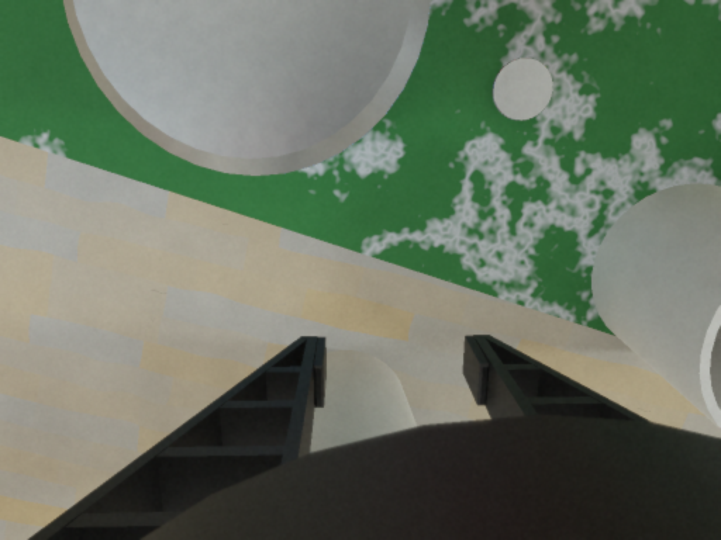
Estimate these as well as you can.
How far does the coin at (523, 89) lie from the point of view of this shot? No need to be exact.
207 mm
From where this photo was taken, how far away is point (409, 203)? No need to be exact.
223 mm
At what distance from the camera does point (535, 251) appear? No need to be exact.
228 mm
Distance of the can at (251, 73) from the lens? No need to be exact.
105 mm
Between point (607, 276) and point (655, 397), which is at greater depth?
point (655, 397)
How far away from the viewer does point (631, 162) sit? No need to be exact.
217 mm
